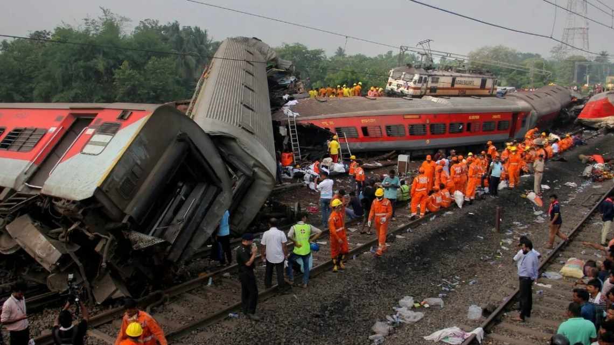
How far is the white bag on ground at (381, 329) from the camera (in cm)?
716.8
